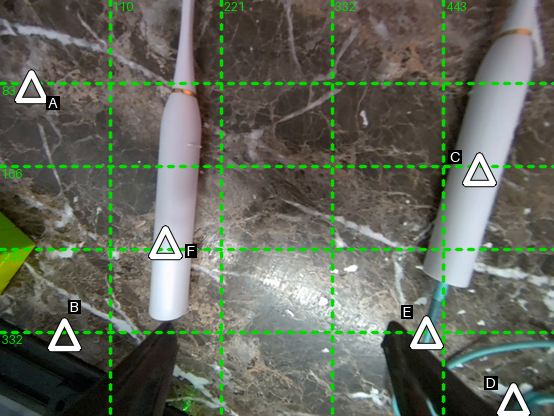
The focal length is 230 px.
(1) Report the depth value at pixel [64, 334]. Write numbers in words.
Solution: One hundred eighty-six millimetres.
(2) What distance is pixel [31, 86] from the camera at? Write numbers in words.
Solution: One hundred fifty-six millimetres.
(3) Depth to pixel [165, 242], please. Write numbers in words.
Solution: One hundred forty-six millimetres.
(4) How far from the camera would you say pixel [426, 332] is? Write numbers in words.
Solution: One hundred fifty-four millimetres.
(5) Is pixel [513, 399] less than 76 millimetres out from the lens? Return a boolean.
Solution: False
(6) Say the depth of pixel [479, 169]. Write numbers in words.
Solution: One hundred thirty millimetres.
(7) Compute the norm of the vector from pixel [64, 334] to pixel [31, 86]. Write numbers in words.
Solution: One hundred seventy-three millimetres.
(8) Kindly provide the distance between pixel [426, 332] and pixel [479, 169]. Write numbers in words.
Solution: One hundred one millimetres.
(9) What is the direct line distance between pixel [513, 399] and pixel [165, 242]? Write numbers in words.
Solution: Two hundred sixty-eight millimetres.
